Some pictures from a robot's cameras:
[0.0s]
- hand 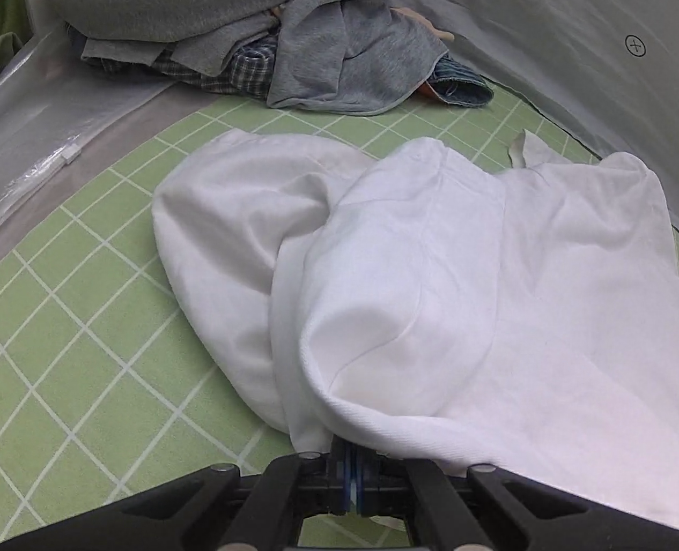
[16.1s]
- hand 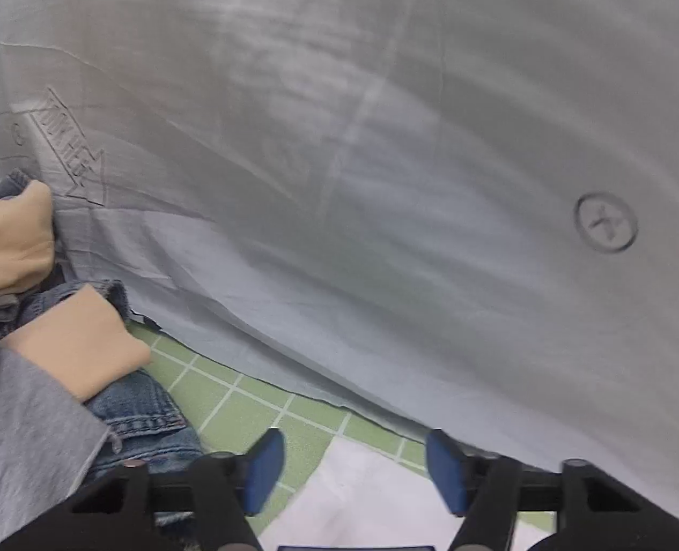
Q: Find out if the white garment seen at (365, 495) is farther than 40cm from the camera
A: no
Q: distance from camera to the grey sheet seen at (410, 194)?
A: 17.7cm
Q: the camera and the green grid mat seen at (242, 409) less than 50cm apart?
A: yes
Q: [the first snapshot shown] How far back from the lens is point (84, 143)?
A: 27.3cm
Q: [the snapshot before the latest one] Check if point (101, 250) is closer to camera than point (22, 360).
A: no
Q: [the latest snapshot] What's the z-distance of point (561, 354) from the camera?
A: 18.1cm
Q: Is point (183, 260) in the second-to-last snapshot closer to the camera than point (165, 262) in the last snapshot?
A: yes
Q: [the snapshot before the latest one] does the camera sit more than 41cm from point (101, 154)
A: no
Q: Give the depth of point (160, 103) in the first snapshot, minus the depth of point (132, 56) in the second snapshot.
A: 12.1cm
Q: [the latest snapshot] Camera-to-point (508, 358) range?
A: 19.7cm
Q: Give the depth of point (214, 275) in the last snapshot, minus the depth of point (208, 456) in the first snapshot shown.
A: 9.8cm
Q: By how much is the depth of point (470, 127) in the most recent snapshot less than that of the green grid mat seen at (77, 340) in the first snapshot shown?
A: 3.9cm
